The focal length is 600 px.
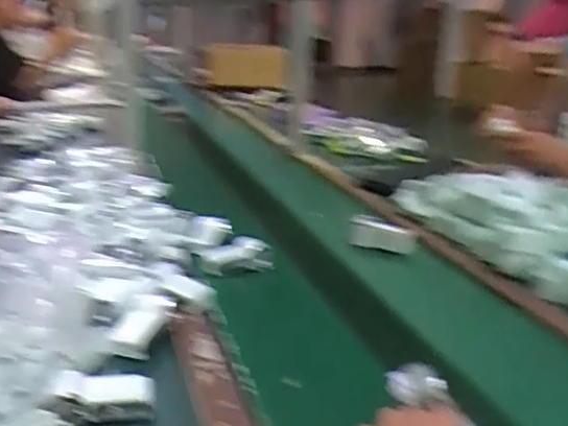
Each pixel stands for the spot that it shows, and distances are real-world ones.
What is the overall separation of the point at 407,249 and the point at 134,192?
1.582 feet

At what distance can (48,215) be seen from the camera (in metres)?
0.847

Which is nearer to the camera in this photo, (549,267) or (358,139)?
(549,267)

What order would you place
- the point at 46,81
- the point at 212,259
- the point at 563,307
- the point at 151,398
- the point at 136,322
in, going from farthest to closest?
the point at 46,81, the point at 212,259, the point at 563,307, the point at 136,322, the point at 151,398

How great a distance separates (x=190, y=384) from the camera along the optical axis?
0.594 meters

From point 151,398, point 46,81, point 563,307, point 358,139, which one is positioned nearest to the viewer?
point 151,398

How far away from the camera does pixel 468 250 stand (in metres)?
1.003

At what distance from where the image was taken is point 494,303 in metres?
0.868

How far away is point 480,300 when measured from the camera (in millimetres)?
872

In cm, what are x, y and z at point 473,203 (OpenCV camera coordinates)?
(32.2, -1.7, 104.3)

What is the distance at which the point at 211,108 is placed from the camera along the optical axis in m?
2.013

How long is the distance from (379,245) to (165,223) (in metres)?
0.351

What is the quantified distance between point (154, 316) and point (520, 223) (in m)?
0.567

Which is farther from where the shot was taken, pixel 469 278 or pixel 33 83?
pixel 33 83

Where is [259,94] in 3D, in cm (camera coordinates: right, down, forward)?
(-9.4, -45.3, 231.1)

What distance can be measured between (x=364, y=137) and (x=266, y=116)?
771mm

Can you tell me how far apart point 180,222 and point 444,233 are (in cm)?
44.0

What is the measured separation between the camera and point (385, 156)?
63.67 inches

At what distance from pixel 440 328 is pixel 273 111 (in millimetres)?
1509

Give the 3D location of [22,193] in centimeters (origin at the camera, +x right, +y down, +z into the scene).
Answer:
(-42.0, -3.1, 95.5)

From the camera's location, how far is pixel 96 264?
775mm

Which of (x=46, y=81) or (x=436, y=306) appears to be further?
(x=46, y=81)

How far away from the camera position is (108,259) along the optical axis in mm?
795
